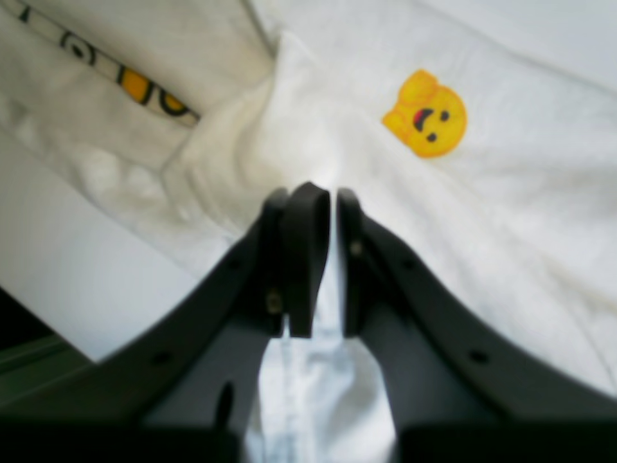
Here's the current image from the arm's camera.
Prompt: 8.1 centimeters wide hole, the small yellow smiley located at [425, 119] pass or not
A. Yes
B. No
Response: A

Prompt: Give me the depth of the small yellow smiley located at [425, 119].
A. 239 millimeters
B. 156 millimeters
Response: B

